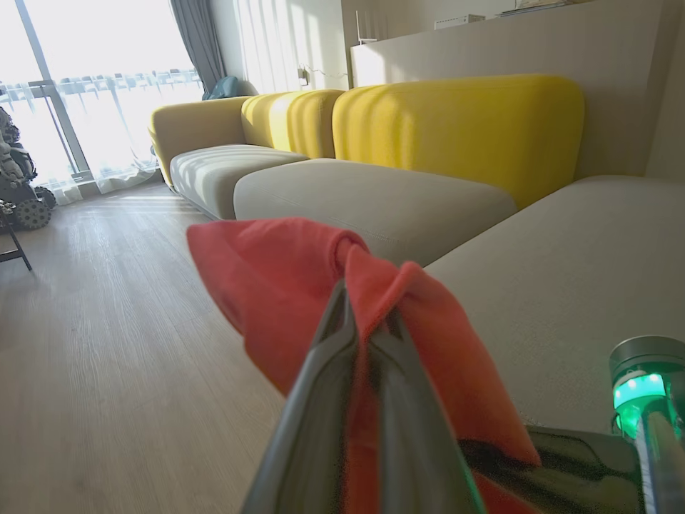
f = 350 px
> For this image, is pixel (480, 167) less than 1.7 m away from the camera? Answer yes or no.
Yes.
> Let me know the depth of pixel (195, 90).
3.42 m.
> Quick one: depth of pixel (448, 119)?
1.25 m.
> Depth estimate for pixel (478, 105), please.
1.15 m.
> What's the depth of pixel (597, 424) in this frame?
0.35 m.
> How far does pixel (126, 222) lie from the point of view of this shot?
2.42 m.
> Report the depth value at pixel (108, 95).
3.09 m.
